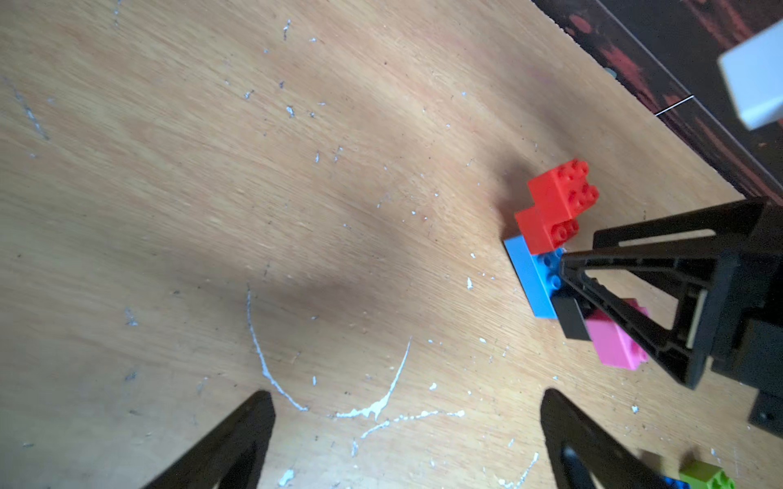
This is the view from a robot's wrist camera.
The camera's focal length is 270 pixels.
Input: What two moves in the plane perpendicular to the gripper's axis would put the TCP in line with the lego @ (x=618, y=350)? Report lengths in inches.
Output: Right: 5.7 inches, down: 2.0 inches.
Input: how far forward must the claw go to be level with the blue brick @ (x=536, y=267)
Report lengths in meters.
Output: ~0.115 meters.
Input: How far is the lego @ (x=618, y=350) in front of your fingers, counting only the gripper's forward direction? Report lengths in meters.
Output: ~0.070 meters.
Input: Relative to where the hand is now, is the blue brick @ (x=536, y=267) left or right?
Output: Right.
